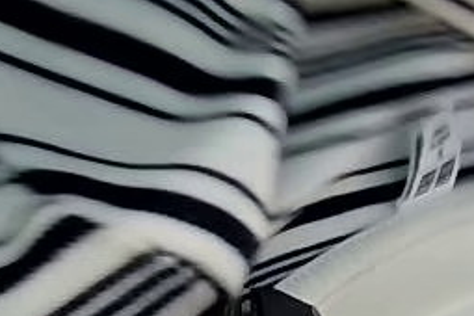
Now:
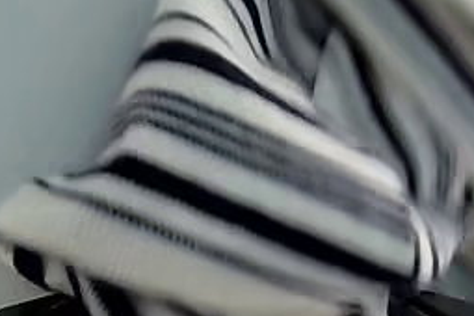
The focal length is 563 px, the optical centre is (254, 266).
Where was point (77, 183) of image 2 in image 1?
moved
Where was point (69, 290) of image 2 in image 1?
moved
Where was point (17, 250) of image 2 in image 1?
moved
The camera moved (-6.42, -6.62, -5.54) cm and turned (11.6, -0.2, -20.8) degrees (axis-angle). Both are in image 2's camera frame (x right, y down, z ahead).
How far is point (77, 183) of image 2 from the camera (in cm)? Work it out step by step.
In image 1: it moved, so can't triangulate
Depth by eye ≈ 8.7 cm
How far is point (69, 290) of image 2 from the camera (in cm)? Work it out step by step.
In image 1: it moved, so can't triangulate
Depth by eye ≈ 8.7 cm
